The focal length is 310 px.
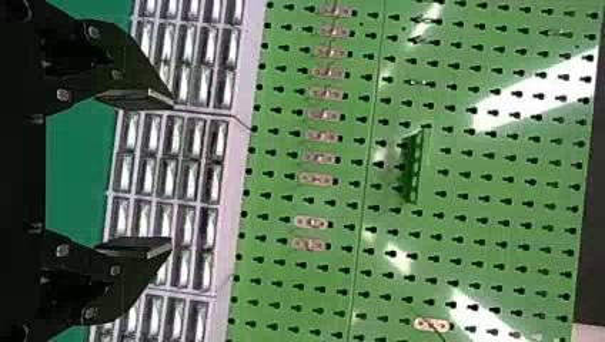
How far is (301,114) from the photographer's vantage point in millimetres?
732

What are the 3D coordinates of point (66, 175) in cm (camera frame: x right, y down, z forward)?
(-37.1, 0.3, 47.6)

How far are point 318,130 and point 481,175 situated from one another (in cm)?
39.0

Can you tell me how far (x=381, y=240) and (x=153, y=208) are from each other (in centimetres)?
48.6

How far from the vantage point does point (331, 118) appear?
71.9 centimetres

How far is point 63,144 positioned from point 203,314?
36.9 cm

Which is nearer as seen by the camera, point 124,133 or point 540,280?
point 124,133

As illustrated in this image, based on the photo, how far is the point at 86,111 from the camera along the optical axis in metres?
0.502

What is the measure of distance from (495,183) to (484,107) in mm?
177

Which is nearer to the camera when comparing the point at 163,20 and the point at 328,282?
the point at 163,20

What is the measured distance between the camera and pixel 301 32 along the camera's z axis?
0.726 m

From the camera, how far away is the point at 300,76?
72.3 cm

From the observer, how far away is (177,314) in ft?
1.841

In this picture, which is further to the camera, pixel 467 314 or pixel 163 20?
pixel 467 314

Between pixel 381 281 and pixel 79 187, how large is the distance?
62.7cm

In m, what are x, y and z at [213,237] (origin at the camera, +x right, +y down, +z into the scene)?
(-0.166, 0.116, 0.564)

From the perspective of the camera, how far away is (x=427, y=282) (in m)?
0.701

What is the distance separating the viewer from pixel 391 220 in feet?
2.324

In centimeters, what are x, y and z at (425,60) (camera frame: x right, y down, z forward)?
(28.4, -26.5, 71.5)

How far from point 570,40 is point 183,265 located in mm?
974

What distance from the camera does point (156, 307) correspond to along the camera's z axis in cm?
56.1
